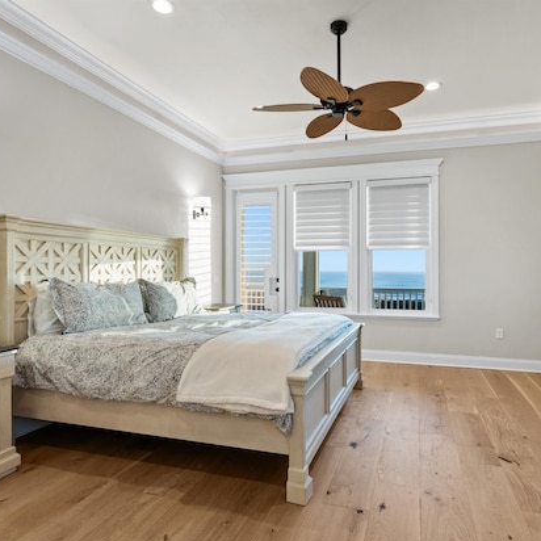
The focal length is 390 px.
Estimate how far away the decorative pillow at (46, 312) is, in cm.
277.8
